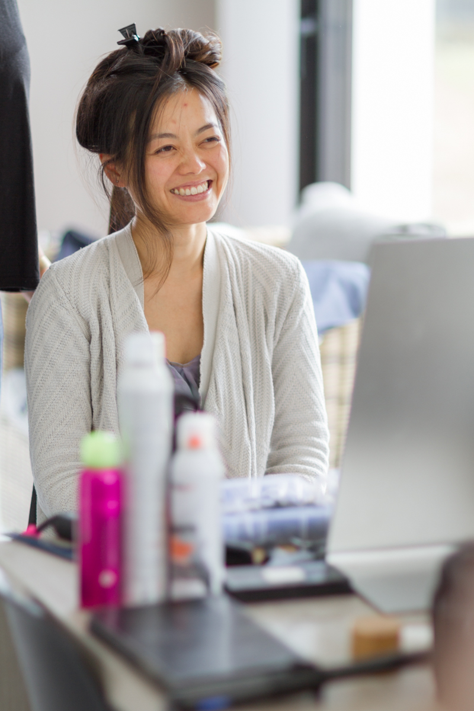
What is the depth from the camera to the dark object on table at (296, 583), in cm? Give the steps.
Edges: (224, 587), (347, 579)
Real size parallel to the image plane ≈ 12.0 cm
Size in the image = √((347 − 224)² + (587 − 579)²) = 123 px
Focal length ≈ 1950 px
Depth = focal length × real size / size in the image = 1950 × 12.0 / 123 = 190.2 cm
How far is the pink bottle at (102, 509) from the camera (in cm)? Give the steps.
Edges: (100, 431), (99, 607)
Real size parallel to the image plane ≈ 16.3 cm
Size in the image = √((100 − 99)² + (607 − 431)²) = 176 px
Depth = focal length × real size / size in the image = 1950 × 16.3 / 176 = 180.6 cm
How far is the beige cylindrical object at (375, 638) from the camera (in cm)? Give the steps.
Edges: (350, 637), (399, 637)
Real size parallel to the image plane ≈ 4.4 cm
Size in the image = 399 − 350 = 49 px
Depth = focal length × real size / size in the image = 1950 × 4.4 / 49 = 175.1 cm
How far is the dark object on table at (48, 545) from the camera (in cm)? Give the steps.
Edges: (6, 534), (73, 558)
Real size parallel to the image plane ≈ 7.4 cm
Size in the image = √((73 − 6)² + (558 − 534)²) = 71 px
Depth = focal length × real size / size in the image = 1950 × 7.4 / 71 = 203.2 cm
